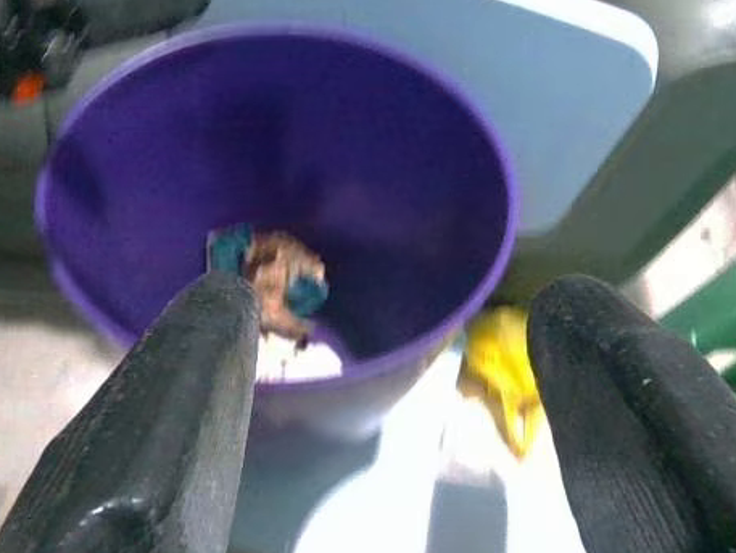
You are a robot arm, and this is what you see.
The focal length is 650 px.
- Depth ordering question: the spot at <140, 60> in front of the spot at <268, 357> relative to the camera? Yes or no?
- Yes.
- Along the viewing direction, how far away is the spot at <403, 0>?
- 44.5 cm.
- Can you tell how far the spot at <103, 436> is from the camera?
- 6.1 cm.
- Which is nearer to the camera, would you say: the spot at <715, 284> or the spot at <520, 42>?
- The spot at <520, 42>.
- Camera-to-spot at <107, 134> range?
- 42.6 cm.
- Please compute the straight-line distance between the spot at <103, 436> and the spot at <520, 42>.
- 43.4 cm.
